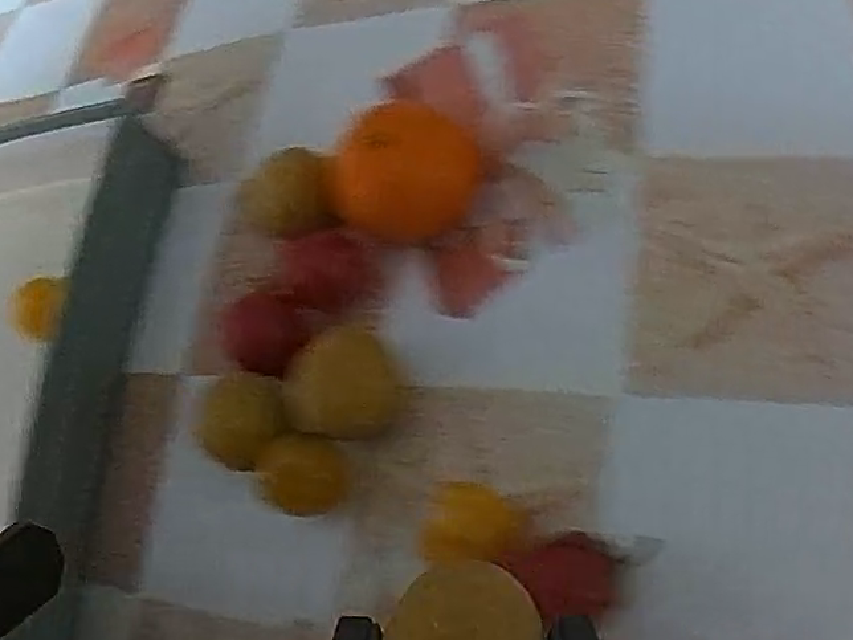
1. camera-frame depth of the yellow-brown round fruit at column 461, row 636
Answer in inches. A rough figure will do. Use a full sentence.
The distance between the lens and the yellow-brown round fruit at column 461, row 636 is 4 in.
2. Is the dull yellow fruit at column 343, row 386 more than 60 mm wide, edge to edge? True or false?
False
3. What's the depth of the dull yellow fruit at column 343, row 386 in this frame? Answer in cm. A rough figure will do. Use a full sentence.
The distance from the camera to the dull yellow fruit at column 343, row 386 is 19 cm.
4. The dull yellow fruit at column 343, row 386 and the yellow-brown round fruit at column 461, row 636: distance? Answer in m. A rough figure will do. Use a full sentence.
The real-world distance between the dull yellow fruit at column 343, row 386 and the yellow-brown round fruit at column 461, row 636 is approximately 0.10 m.
